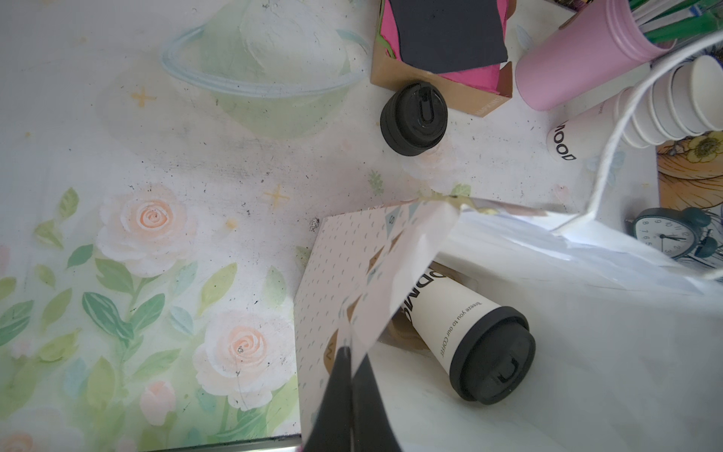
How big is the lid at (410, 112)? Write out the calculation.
Actual size ≈ 8.4 cm
Endpoints: (397, 92), (432, 146)
Apparent size = √((432 - 397)² + (146 - 92)²) = 64 px
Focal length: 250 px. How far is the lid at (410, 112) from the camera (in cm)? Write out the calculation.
Depth = focal length × actual size / apparent size = 250 × 8.4 / 64 = 32.8 cm
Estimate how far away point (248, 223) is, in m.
0.315
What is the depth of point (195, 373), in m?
0.285
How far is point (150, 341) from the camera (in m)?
0.276
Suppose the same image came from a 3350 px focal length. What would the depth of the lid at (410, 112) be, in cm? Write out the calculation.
Depth = focal length × actual size / apparent size = 3350 × 8.4 / 64 = 439.7 cm
